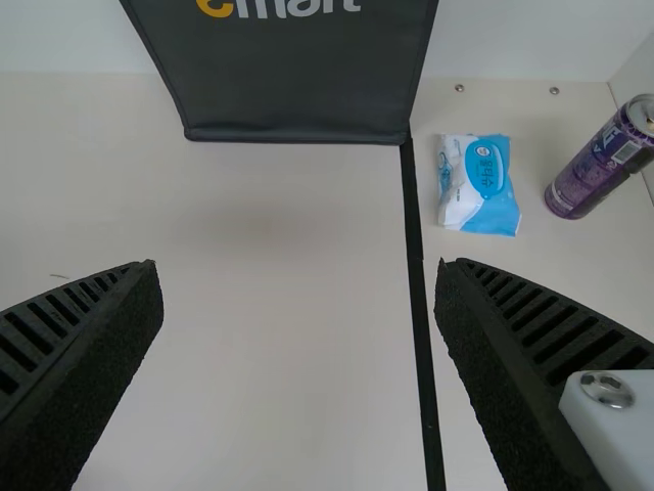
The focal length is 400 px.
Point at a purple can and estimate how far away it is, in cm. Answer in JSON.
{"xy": [598, 169], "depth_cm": 41.5}
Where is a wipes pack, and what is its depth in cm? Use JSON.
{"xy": [477, 184], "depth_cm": 45.3}
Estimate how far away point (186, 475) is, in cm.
37.6
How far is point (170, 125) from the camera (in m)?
0.55
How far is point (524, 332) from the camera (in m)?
0.08
